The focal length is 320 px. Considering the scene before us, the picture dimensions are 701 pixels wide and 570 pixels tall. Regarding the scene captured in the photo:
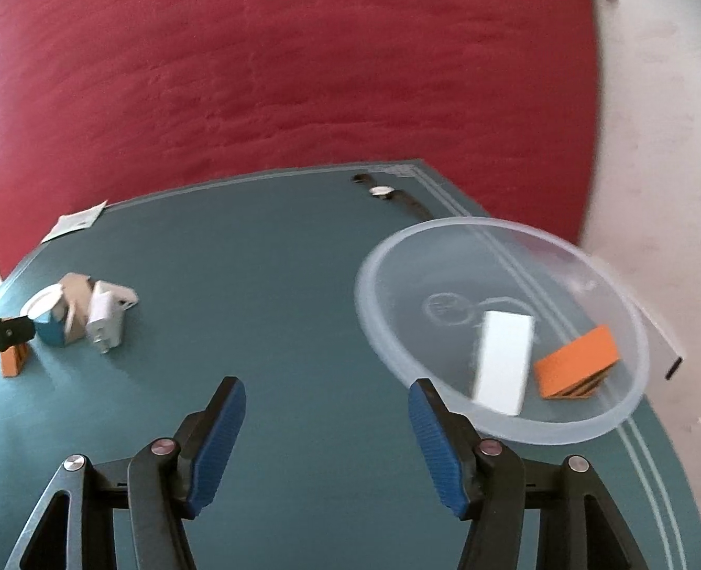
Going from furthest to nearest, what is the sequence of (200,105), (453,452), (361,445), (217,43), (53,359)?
(200,105) → (217,43) → (53,359) → (361,445) → (453,452)

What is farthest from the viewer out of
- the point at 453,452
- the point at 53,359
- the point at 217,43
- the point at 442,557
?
the point at 217,43

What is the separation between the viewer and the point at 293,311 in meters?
0.25

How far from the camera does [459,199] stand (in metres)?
0.42

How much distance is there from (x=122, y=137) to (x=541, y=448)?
751 millimetres

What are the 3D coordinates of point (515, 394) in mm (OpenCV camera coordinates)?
(96, 61, 163)

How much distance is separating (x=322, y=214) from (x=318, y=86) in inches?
11.40

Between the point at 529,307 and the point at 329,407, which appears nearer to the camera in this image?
the point at 329,407

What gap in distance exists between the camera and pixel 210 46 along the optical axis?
1.381ft

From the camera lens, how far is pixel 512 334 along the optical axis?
0.17 m

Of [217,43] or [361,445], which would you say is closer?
[361,445]

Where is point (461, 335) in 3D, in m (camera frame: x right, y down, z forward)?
(0.079, 0.035, 0.218)

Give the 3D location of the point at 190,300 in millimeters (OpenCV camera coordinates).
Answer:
(-140, 13, 260)

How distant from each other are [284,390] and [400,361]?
0.244 ft

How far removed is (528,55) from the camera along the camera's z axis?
47.3 cm

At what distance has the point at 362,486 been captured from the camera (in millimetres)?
139

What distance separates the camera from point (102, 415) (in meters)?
0.16

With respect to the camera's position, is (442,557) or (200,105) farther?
(200,105)

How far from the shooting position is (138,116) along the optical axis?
0.46m

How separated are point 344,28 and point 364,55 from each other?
6.3cm

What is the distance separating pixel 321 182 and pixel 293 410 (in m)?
0.39

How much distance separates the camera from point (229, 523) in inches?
4.66

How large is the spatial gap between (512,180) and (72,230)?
90.6 centimetres
